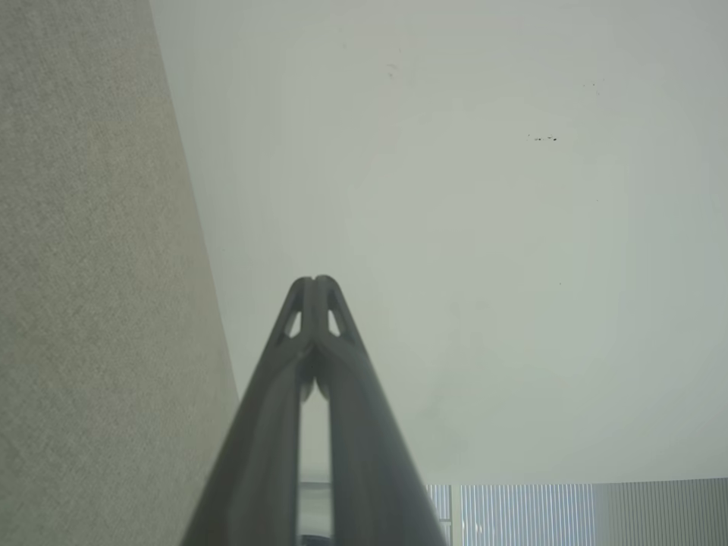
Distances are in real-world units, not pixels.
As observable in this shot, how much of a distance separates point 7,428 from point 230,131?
505 millimetres

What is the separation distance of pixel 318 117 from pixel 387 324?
45.7 centimetres

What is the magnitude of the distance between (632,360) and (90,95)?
1119 millimetres

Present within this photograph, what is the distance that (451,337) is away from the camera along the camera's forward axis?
2.804 ft

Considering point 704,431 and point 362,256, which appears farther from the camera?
point 704,431

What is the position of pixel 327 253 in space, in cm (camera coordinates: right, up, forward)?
(-7.2, 3.7, 70.4)

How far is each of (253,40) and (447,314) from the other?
0.618 metres

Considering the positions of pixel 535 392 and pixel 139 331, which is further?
pixel 535 392

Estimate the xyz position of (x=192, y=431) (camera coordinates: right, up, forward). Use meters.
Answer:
(-0.163, -0.151, 0.341)

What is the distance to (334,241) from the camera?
0.690m

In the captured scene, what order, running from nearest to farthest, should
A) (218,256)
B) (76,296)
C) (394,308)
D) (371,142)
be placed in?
(76,296) < (371,142) < (218,256) < (394,308)

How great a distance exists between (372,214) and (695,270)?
2.146 feet

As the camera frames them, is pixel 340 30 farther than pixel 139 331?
Yes

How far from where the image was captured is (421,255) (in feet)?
2.366

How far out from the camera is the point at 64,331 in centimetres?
17.2

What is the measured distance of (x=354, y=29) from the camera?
48.8cm

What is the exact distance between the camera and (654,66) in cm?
54.3

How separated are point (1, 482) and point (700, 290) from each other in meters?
1.064

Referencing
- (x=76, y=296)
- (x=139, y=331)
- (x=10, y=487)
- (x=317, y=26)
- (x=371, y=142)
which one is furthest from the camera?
(x=371, y=142)

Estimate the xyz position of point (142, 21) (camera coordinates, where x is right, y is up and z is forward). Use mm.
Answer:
(-162, 185, 247)

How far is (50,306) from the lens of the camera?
0.162 meters

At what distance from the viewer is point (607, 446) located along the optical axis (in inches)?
40.50

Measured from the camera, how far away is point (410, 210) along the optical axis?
66.2cm
